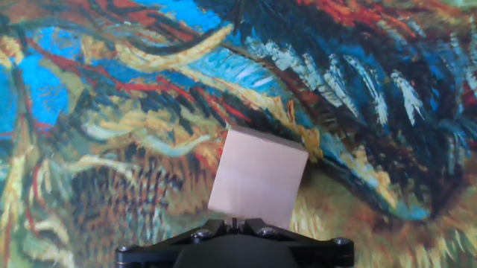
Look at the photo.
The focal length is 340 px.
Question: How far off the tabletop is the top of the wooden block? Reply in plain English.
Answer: Its top is 5.8 centimetres up.

